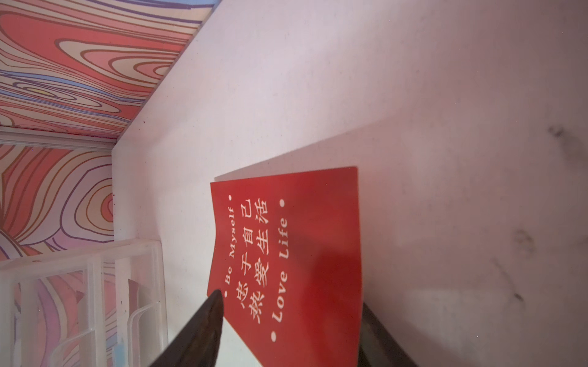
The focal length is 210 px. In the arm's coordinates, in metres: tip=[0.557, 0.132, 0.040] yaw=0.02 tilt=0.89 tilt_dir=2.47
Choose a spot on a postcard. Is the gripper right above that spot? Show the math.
Postcard: pixel (286, 238)
Going straight down, the gripper lands at: (286, 299)
Offset right in the image ≈ 0.000 m
Offset up in the image ≈ 0.027 m
Image right, in the arm's axes = (cos(yaw), sin(yaw)) = (cos(0.02), sin(0.02)) = (1.000, 0.020)
Image up, in the arm's axes = (-sin(yaw), cos(yaw)) = (-0.020, 1.000)
Move = offset right × image right + offset up × image up = 0.000 × (1.000, 0.020) + 0.027 × (-0.020, 1.000) = (-0.001, 0.027) m
New position = tip + move = (0.557, 0.132) + (-0.001, 0.027) = (0.556, 0.159) m
Length of the move = √((-0.001)² + 0.027²) = 0.027 m
Lined up (within 0.02 m)? 0.027 ≥ 0.02, so no
